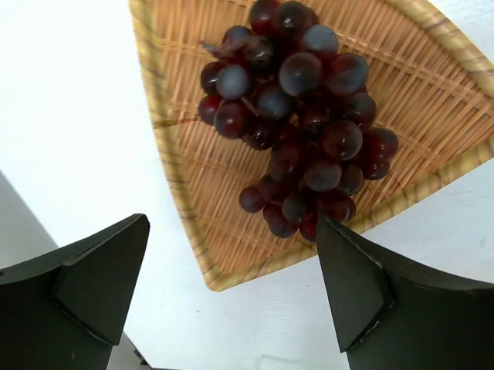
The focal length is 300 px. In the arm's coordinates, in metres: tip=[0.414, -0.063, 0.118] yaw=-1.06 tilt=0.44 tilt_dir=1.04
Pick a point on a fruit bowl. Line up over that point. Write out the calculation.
Fruit bowl: at (431, 80)
Spot straight below the gripper: (264, 151)
Error right in the picture ≈ 0.096 m
Error up in the picture ≈ 0.057 m
Picture right, in the arm's axes = (cos(yaw), sin(yaw)) = (cos(-1.06), sin(-1.06)) = (0.489, -0.872)
Picture up, in the arm's axes = (-sin(yaw), cos(yaw)) = (0.872, 0.489)
Move = error right × picture right + error up × picture up = 0.096 × (0.489, -0.872) + 0.057 × (0.872, 0.489) = (0.097, -0.056) m
New position = tip + move = (0.414, -0.063) + (0.097, -0.056) = (0.511, -0.119) m
Distance to move = √(0.097² + (-0.056)²) = 0.112 m
Lined up to begin with (within 0.02 m)? 0.112 ≥ 0.02, so no
